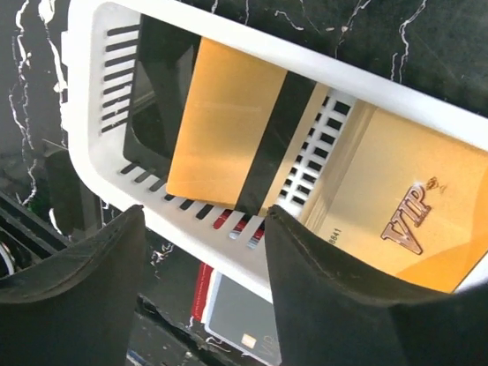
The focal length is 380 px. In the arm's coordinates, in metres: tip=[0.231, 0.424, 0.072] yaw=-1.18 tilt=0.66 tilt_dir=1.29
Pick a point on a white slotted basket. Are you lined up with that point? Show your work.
White slotted basket: at (110, 3)
Where the gripper would land if it went straight down: (244, 172)
Error right in the picture ≈ -0.051 m
Error up in the picture ≈ 0.072 m
Picture right, in the arm's axes = (cos(yaw), sin(yaw)) = (cos(-1.18), sin(-1.18)) = (0.381, -0.925)
Picture up, in the arm's axes = (-sin(yaw), cos(yaw)) = (0.925, 0.381)
Move = error right · picture right + error up · picture up = -0.051 · (0.381, -0.925) + 0.072 · (0.925, 0.381) = (0.047, 0.075) m
Target = tip + move = (0.231, 0.424) + (0.047, 0.075) = (0.278, 0.499) m
Distance to move = √(0.047² + 0.075²) = 0.089 m
Lined up (within 0.02 m)? 0.089 ≥ 0.02, so no
